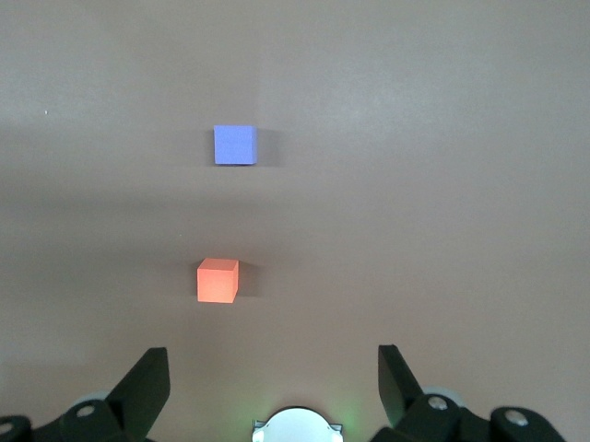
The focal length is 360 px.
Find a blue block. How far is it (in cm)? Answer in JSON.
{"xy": [236, 146], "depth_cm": 56.2}
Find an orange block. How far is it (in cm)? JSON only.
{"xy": [216, 273], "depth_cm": 60.9}
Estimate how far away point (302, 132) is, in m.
0.613
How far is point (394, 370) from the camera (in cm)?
12.6
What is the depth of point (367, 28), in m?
0.574
